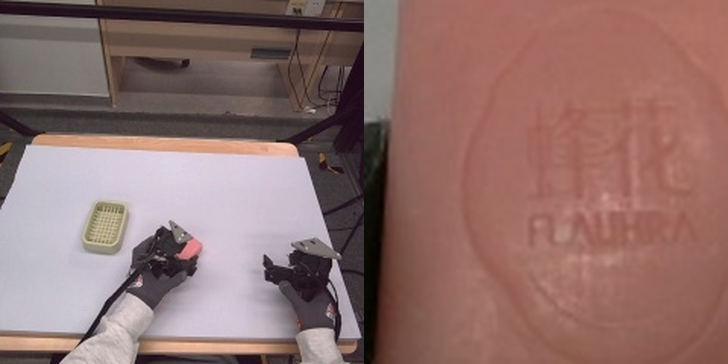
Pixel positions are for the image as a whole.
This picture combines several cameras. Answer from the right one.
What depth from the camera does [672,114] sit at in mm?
76

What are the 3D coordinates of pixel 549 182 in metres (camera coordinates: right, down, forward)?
(0.000, 0.000, 0.073)

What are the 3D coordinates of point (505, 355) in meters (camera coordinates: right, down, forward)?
(-0.004, 0.016, 0.069)

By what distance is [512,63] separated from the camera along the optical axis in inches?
3.05

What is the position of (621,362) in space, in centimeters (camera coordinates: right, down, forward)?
(0.7, 1.6, 6.8)

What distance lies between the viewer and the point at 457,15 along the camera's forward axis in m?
0.08

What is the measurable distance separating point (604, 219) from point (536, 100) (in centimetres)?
1.4

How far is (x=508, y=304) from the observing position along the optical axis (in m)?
0.07

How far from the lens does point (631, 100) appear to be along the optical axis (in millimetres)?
76

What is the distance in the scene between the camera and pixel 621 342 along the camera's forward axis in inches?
2.71

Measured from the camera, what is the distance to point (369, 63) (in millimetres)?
121

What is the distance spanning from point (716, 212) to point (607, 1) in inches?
1.01

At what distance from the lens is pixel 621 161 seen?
0.242 feet

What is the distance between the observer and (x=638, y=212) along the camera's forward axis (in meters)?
0.07

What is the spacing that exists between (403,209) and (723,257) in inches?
1.27

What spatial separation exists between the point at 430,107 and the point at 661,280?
29 millimetres
